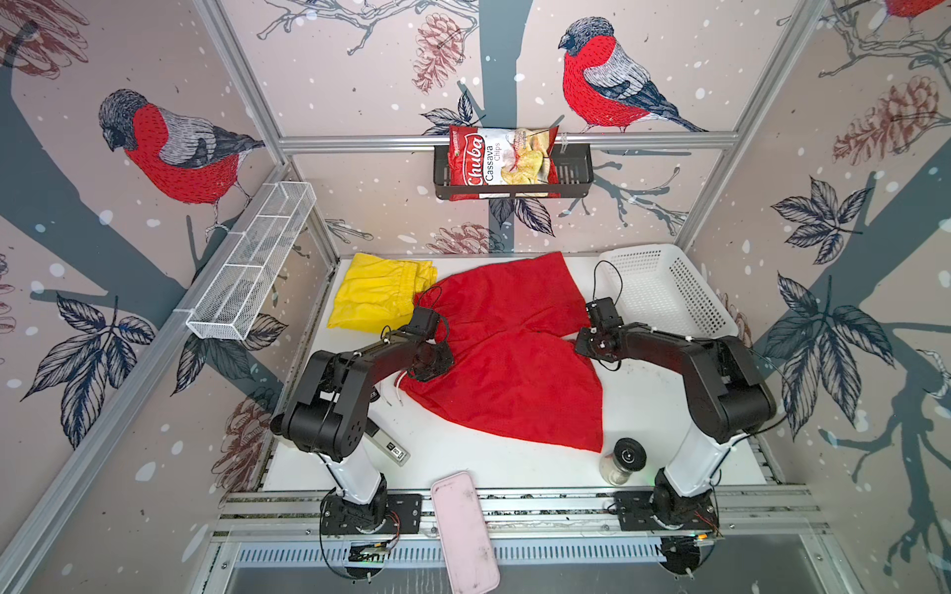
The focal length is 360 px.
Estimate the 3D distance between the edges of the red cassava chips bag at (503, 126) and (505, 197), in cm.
17.0
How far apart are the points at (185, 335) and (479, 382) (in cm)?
61.1
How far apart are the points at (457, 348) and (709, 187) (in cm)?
87.8
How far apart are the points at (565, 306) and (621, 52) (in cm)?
66.1
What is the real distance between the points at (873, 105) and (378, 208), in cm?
114.5
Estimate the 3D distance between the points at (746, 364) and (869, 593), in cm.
57.6
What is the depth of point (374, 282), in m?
1.153
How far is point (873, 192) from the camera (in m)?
0.628
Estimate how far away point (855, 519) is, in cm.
67.6
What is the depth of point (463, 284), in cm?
114.0
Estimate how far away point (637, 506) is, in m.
0.747
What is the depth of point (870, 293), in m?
0.637
